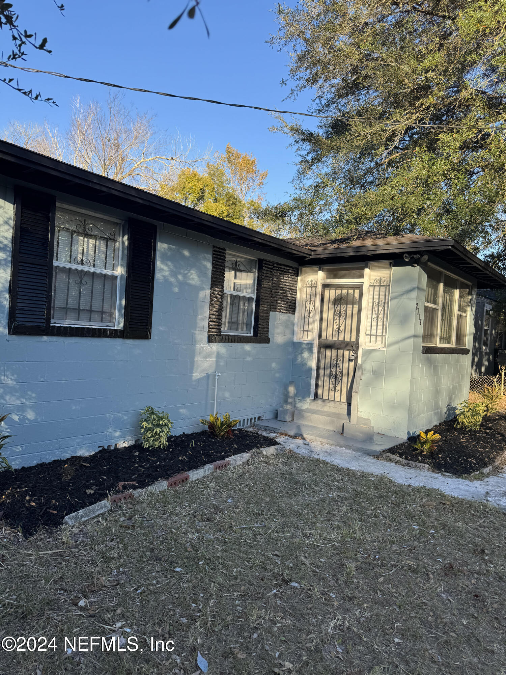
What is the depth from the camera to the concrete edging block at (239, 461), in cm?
543.8
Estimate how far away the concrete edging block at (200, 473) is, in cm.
486.7
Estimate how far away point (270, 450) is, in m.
6.02
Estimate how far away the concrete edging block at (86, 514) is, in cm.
365.8
